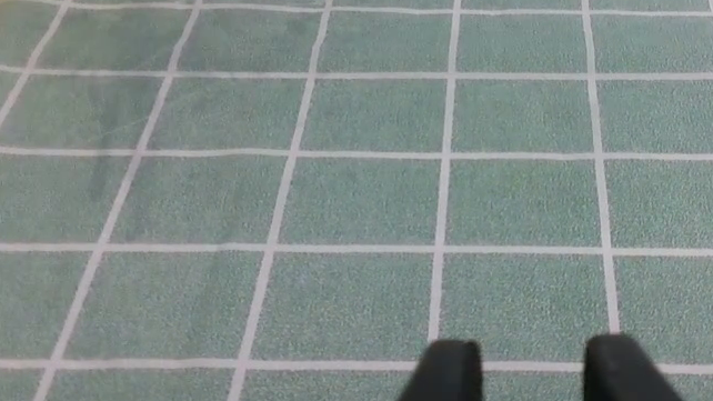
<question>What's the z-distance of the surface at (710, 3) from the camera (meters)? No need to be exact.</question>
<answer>0.37 meters</answer>
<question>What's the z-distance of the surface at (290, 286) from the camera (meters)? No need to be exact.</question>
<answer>0.29 meters</answer>
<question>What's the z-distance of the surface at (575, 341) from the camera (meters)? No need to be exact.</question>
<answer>0.27 meters</answer>
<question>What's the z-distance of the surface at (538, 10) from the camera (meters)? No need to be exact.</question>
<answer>0.38 meters</answer>
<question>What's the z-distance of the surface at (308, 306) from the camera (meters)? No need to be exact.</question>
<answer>0.28 meters</answer>
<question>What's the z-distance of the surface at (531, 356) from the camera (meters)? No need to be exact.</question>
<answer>0.26 meters</answer>
